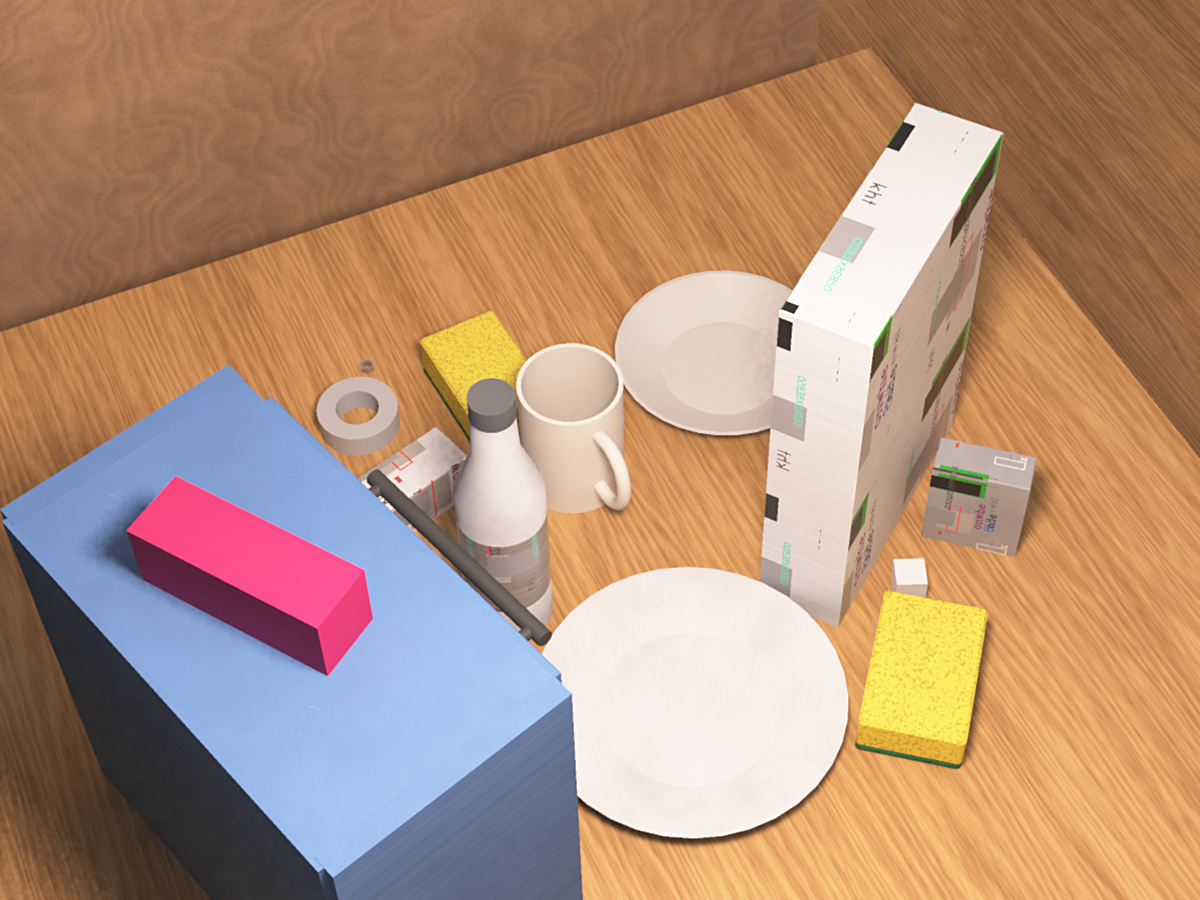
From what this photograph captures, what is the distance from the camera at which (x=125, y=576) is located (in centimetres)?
117.7

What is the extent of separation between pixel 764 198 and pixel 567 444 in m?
0.360

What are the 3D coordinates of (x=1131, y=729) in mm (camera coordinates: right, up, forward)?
(353, -186, 1428)

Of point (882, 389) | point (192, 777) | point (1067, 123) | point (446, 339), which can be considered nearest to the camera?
point (192, 777)

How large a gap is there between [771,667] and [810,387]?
0.240 metres

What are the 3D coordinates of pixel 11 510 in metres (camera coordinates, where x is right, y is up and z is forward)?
(-0.330, -0.034, 1.206)

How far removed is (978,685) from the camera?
4.761 feet

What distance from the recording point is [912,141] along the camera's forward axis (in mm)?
1352

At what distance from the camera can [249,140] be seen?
5.829 feet

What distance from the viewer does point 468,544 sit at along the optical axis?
55.12 inches

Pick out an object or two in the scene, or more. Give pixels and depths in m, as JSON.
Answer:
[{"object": "box", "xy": [874, 359], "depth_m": 1.263}]

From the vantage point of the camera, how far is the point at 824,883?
1362 millimetres

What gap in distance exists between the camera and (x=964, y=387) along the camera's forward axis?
1613 mm

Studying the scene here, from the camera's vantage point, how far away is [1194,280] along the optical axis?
8.732 feet

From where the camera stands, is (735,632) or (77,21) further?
(77,21)

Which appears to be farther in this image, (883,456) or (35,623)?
(35,623)

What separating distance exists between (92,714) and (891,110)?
0.858m

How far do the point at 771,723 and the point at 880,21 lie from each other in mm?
1745
